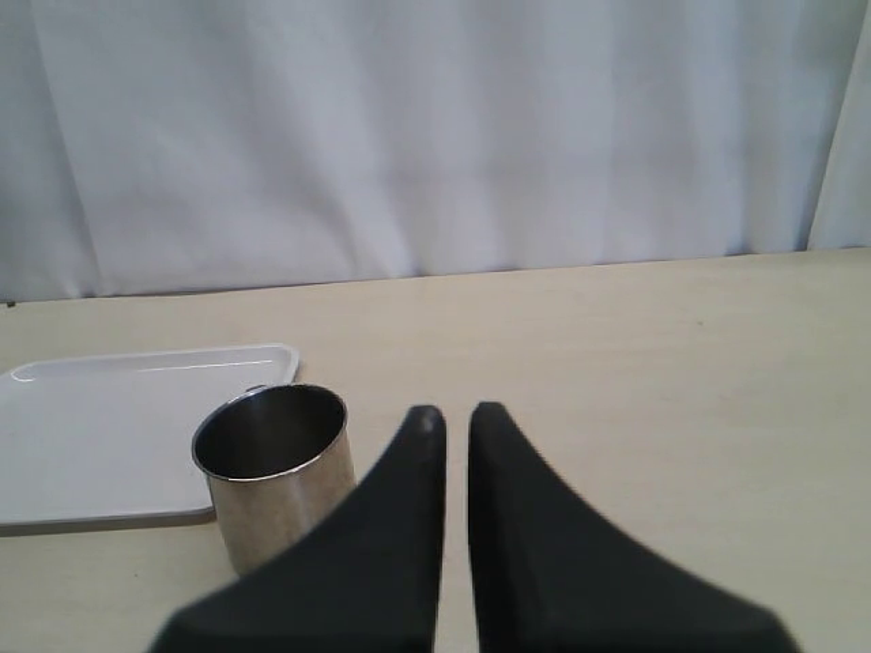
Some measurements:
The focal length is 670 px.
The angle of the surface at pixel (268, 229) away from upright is 1 degree.
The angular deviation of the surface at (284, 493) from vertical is 2 degrees.
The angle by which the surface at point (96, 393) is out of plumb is 89 degrees.
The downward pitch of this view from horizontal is 28 degrees.
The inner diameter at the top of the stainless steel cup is 7.4cm.
